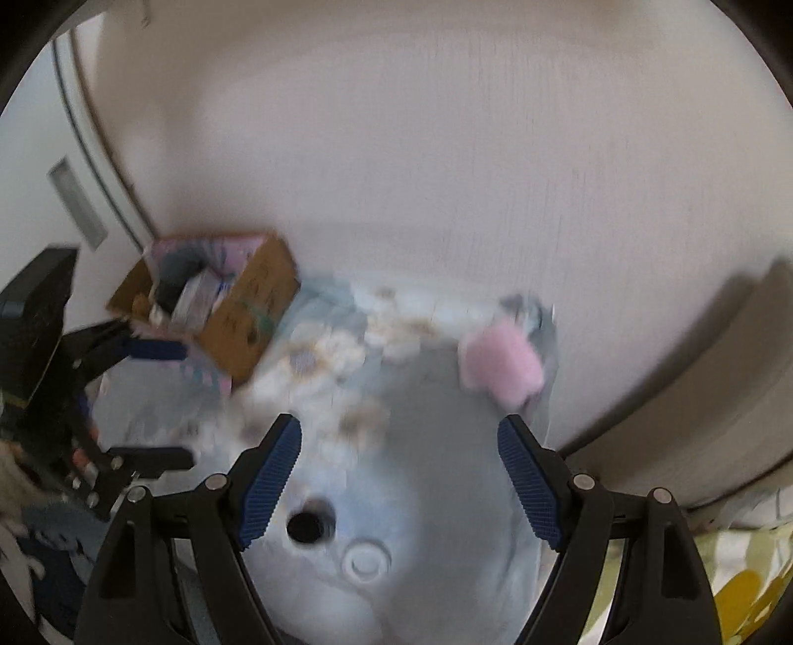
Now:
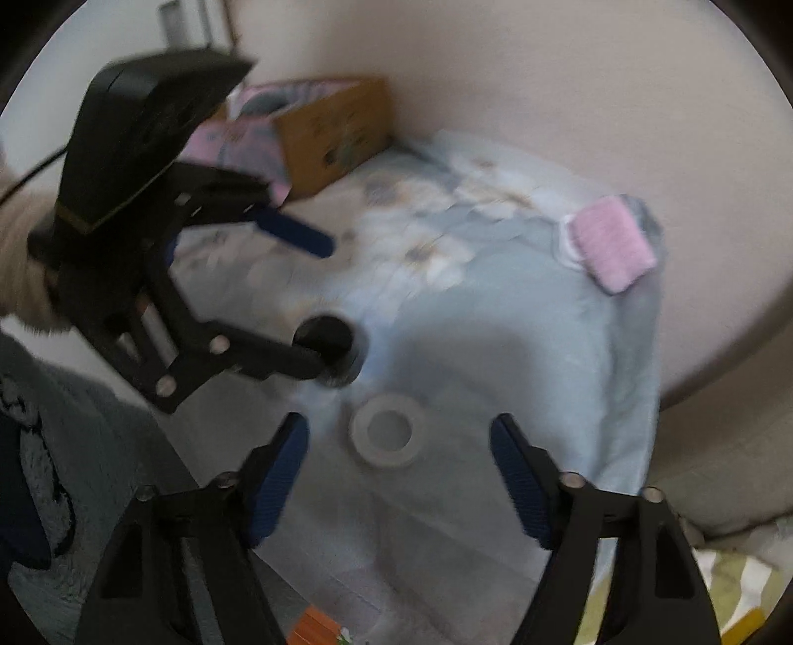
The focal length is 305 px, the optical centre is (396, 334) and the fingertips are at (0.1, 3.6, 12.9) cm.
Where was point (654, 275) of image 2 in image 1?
[543, 393]
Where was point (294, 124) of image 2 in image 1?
[213, 335]
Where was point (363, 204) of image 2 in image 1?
[293, 378]
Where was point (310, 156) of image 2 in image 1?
[236, 349]
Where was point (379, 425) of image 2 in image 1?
[359, 563]
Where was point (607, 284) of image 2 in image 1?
[506, 408]
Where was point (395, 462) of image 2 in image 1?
[376, 582]
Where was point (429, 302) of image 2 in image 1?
[367, 468]
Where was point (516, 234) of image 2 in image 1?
[425, 374]
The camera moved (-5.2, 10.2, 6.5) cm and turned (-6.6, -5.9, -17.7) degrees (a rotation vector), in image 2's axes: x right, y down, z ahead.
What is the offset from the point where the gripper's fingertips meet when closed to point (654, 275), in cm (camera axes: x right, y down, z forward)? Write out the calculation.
Match in image 1: (543, 393)
Lens distortion: too large to triangulate
Depth by eye ~ 15.7 cm
Right of the camera ~ 18.5 cm
Down from the camera ~ -4.3 cm
From the fingertips = (right, down, depth) - fingertips = (18.5, -4.3, 15.7) - (0.1, 3.6, 12.9) = (18.4, -7.9, 2.8) cm
Between the fingers? no
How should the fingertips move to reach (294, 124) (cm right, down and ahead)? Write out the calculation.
Match in image 1: (213, 335)
Lens distortion: too large to triangulate
Depth by eye ~ 21.6 cm
Right of the camera ~ -9.2 cm
Down from the camera ~ -19.0 cm
From the fingertips = (right, down, depth) - fingertips = (-9.2, -19.0, 21.6) - (0.1, 3.6, 12.9) = (-9.3, -22.6, 8.7) cm
Between the fingers? no
